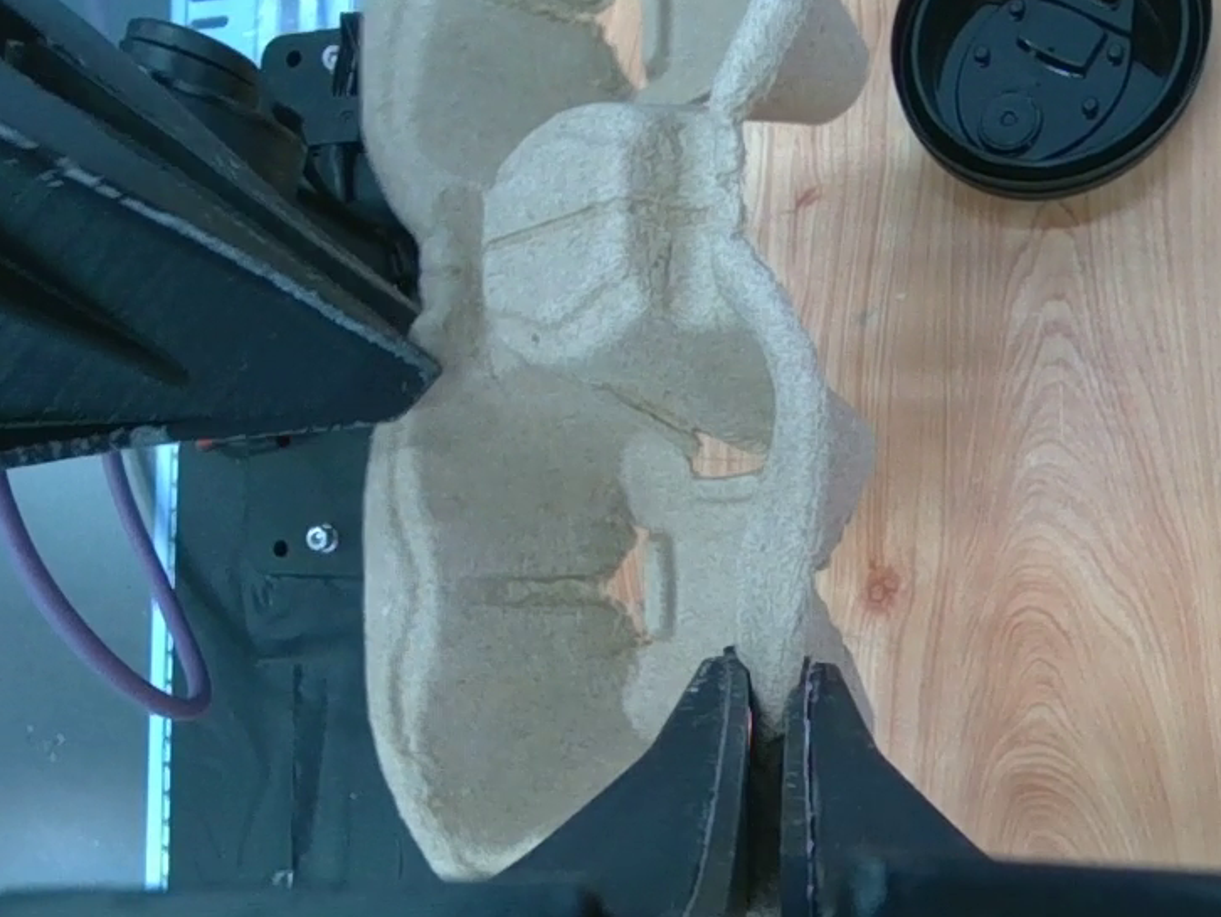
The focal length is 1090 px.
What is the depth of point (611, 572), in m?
0.192
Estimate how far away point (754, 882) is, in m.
0.112
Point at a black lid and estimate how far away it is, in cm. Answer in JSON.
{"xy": [1050, 51], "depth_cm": 32.6}
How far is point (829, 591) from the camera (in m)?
0.358
